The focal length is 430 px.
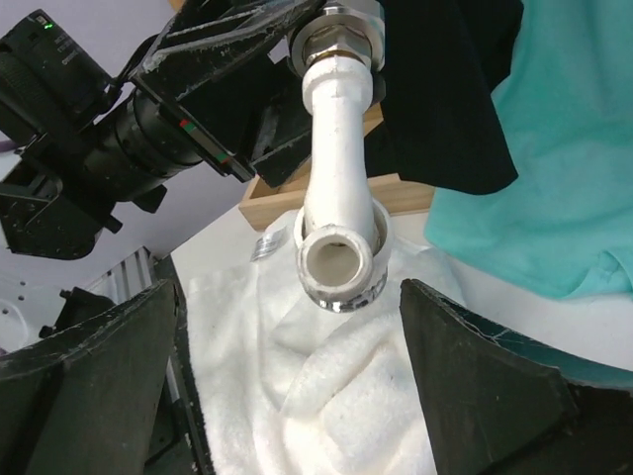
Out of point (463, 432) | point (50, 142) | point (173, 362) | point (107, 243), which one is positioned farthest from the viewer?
point (107, 243)

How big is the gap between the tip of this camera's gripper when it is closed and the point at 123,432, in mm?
68

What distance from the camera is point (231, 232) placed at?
2.146 feet

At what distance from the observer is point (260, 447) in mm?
367

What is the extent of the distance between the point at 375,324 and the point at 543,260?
0.609ft

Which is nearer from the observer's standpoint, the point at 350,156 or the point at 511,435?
the point at 511,435

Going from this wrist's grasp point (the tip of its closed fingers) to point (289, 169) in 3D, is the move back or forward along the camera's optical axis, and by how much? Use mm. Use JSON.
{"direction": "forward", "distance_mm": 70}

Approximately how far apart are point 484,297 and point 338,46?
31.1 centimetres

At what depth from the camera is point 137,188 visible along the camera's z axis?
277mm

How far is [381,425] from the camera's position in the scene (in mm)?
281

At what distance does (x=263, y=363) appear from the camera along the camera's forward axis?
42.1cm

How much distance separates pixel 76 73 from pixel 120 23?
1.363ft

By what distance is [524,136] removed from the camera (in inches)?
17.10

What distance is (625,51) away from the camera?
1.279 ft

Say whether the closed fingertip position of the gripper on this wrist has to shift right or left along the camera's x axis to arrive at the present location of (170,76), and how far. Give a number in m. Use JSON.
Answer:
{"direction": "left", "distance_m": 0.052}

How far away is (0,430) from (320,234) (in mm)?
80

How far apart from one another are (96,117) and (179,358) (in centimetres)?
35.3

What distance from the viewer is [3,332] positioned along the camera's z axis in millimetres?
374

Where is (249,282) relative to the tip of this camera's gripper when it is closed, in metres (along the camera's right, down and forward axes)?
(-0.075, 0.040, 0.393)

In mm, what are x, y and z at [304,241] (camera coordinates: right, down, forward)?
(-4, 1, 119)

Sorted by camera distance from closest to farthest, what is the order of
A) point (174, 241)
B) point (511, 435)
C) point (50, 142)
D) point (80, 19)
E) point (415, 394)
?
1. point (511, 435)
2. point (50, 142)
3. point (415, 394)
4. point (80, 19)
5. point (174, 241)

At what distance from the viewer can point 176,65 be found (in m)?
0.176

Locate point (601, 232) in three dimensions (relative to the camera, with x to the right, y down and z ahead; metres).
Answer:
(0.249, -0.005, 0.387)

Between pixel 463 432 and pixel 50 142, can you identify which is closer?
pixel 463 432

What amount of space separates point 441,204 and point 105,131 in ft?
1.090

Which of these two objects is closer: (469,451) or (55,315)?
(469,451)

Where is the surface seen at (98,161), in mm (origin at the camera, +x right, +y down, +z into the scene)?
(-138, -48, 262)
